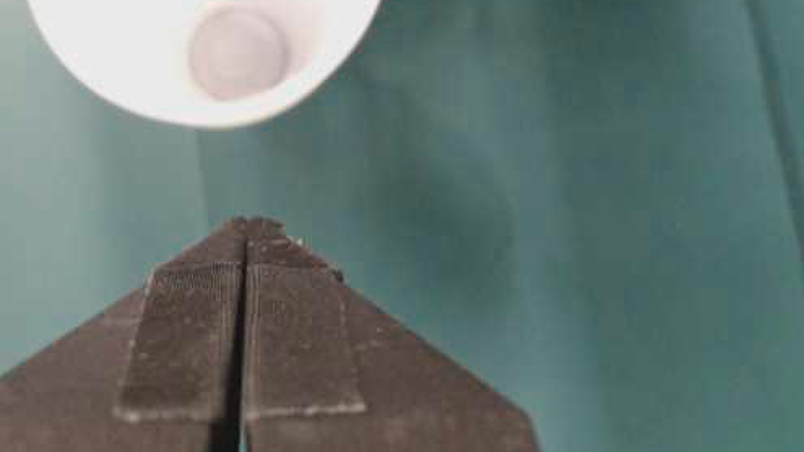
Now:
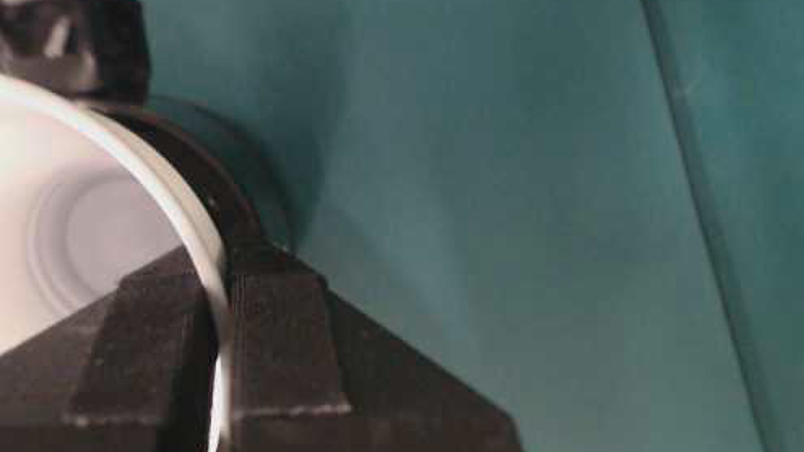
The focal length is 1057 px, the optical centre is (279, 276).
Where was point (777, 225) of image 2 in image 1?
out of view
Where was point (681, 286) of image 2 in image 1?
out of view
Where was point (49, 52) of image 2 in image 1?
out of view
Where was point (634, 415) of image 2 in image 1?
[686, 6]
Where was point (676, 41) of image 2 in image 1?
out of view
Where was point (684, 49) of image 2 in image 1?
out of view
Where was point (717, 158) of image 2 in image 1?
out of view
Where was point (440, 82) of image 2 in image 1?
out of view
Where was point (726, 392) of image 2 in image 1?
out of view
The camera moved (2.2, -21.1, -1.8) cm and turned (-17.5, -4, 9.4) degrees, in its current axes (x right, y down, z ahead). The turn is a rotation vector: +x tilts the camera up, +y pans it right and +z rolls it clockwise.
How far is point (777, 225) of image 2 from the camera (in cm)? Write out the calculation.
In image 1: out of view, so can't triangulate
Estimated depth ≈ 25.0 cm
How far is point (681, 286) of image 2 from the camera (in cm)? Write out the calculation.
In image 1: out of view, so can't triangulate
Estimated depth ≈ 25.6 cm
